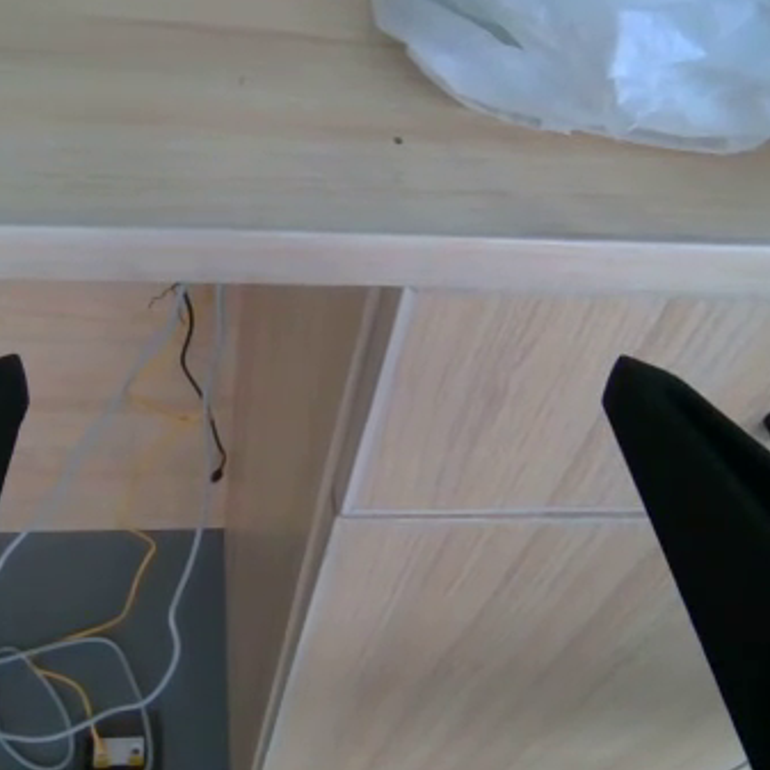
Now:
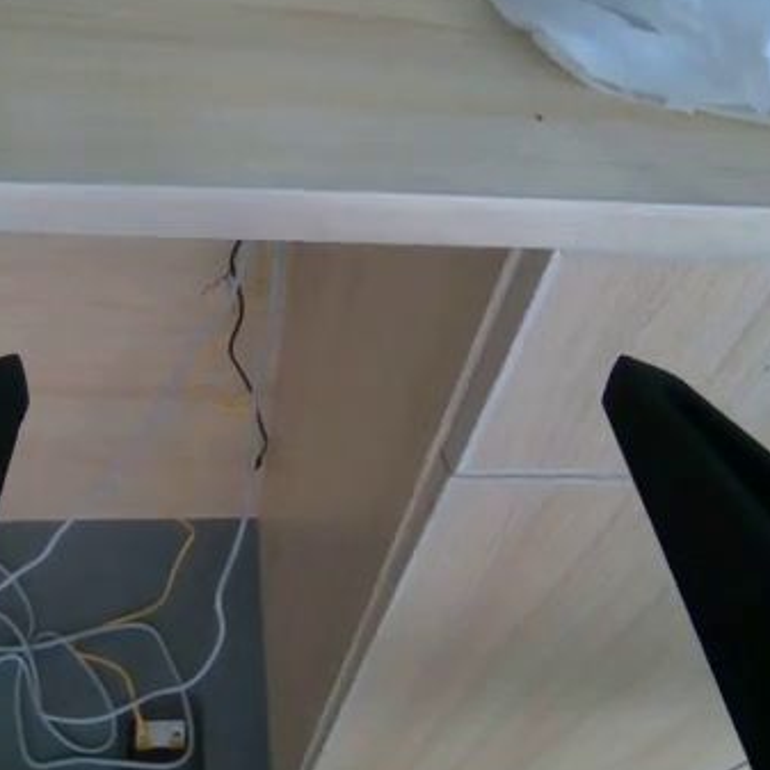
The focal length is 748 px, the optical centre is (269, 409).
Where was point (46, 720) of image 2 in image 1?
[2, 739]
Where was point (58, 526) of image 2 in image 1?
[12, 538]
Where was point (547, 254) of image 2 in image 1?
[401, 290]
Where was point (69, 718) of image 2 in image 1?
[26, 736]
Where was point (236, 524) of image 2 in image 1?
[191, 537]
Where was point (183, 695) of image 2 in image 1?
[143, 712]
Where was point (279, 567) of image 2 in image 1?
[235, 583]
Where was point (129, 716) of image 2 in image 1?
[86, 733]
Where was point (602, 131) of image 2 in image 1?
[464, 155]
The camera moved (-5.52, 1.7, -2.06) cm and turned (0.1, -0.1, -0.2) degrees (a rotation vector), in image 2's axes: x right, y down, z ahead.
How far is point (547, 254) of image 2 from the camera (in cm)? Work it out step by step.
Match in image 1: (401, 290)
Lens distortion: small
Corrected for the turn = (401, 290) rotated by (-0.1, 0.1, 0.2) degrees = (403, 292)
Shift in x = 403 - 547 = -144 px
Pixels from centre = 403 - 269 = 134 px
Depth = (focal length * move right - pixels from centre * move ahead) / shift = (748 * (-5.52) - 134 * (-2.06)) / (-144) = (-4128.96 - (-276.04)) / (-144) = -3852.92 / (-144) = 26.8 cm
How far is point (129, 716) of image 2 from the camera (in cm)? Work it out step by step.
Match in image 1: (86, 733)
Lens distortion: small
Corrected for the turn = (86, 733) rotated by (-0.1, 0.1, 0.2) degrees = (86, 734)
Shift in x = 86 - 129 = -43 px
Pixels from centre = 86 - 269 = -183 px
Depth = (focal length * move right - pixels from centre * move ahead) / shift = (748 * (-5.52) - (-183) * (-2.06)) / (-43) = (-4128.96 - 376.98) / (-43) = -4505.94 / (-43) = 104.8 cm
